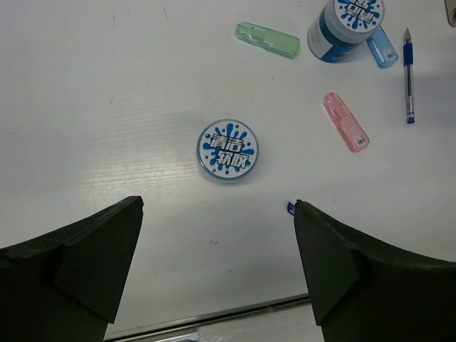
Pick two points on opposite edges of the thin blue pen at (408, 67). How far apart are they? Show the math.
Physical size ≈ 13.7 cm
Endpoints: (407, 28), (410, 123)
Apparent size = √((410 - 407)² + (123 - 28)²) = 95 px
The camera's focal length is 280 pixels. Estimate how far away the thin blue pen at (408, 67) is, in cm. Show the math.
Depth = focal length · physical size / apparent size = 280 · 13.7 / 95 = 40.4 cm
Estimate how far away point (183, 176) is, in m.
0.342
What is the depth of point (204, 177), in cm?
34.5
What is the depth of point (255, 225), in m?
0.349
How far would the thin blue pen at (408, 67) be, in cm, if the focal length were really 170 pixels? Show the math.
Depth = focal length · physical size / apparent size = 170 · 13.7 / 95 = 24.5 cm
